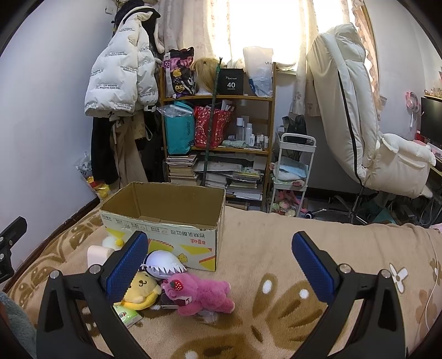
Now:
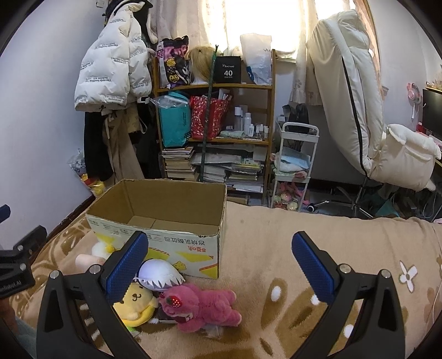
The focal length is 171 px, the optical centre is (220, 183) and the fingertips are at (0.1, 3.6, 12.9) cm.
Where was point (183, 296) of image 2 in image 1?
[184, 281]
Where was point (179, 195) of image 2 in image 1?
[183, 197]
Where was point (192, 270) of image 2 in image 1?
[193, 262]
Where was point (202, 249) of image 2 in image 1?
[203, 242]
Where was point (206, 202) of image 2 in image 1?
[207, 204]
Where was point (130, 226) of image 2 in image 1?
[141, 221]
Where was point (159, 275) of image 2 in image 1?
[164, 263]
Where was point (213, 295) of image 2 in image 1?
[210, 282]
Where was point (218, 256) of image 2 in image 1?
[216, 249]
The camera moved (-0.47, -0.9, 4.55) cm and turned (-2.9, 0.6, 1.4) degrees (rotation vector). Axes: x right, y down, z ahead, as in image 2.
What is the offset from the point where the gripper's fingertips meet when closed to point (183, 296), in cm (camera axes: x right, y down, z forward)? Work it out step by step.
Match in image 1: (184, 281)
Lens distortion: too large to triangulate
Estimated depth ≈ 17.4 cm
Right of the camera ≈ -4.6 cm
Down from the camera ≈ 14.0 cm
Offset = (right, down, depth) - fingertips = (-4.6, 14.0, 17.4) - (0.1, 3.6, 12.9) = (-4.7, 10.4, 4.5) cm
Between the fingers? no
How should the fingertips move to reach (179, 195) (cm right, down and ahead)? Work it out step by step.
Match in image 1: (183, 197)
Lens distortion: small
Without the rotation = (183, 197) rotated by (2.9, -0.6, -1.4) degrees = (181, 189)
Disparity in y = 189 - 195 = -6 px, too small to triangulate
Estimated depth ≈ 35.0 cm
Right of the camera = (x - centre x) · depth / focal length = (179 - 220) · 35.0 / 171 = -8.4 cm
Down from the camera = (y - centre y) · depth / focal length = (195 - 183) · 35.0 / 171 = 2.5 cm
Offset = (right, down, depth) - fingertips = (-8.4, 2.5, 35.0) - (0.1, 3.6, 12.9) = (-8.5, -1.1, 22.1) cm
Between the fingers? no
